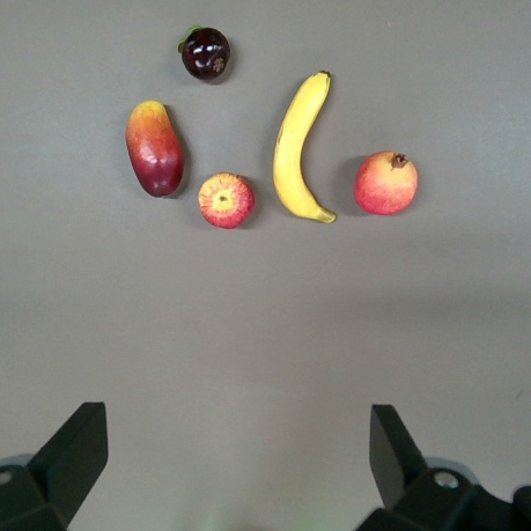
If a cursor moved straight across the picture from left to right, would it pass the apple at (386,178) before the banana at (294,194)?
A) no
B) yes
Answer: A
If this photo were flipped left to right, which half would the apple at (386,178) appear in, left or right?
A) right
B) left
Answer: B
